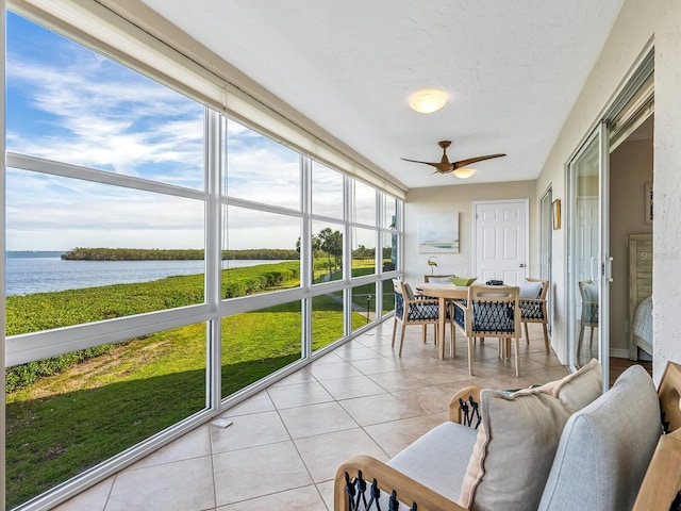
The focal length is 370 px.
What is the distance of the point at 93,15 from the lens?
1716mm

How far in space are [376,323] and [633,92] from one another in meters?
4.46

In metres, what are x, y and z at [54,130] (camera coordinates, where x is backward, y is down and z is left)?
(-1.77, -0.59, 1.35)

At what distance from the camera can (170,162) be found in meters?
2.36

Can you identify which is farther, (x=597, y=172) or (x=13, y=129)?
(x=597, y=172)

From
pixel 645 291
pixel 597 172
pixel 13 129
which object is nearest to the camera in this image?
pixel 13 129

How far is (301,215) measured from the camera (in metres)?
3.72

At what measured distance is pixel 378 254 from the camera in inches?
236

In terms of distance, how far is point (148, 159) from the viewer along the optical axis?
2.22 meters

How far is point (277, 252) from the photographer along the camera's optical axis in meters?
3.48

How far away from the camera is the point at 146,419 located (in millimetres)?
2543

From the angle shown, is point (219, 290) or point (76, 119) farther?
point (219, 290)

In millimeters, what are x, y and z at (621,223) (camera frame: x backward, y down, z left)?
(-3793, -329, -2853)

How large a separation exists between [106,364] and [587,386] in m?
2.39

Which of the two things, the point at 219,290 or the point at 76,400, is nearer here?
the point at 76,400

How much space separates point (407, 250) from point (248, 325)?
433cm

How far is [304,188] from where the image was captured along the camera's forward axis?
3.79 meters

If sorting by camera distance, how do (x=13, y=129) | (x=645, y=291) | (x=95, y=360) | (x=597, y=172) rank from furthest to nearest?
(x=645, y=291), (x=597, y=172), (x=95, y=360), (x=13, y=129)

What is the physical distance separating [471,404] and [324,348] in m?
2.74

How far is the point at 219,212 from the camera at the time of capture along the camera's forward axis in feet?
8.64

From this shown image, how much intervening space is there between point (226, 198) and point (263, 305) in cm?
96

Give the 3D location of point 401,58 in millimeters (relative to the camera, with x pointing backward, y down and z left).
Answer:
(-2418, -1275, -395)

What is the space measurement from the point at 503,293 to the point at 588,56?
194 centimetres
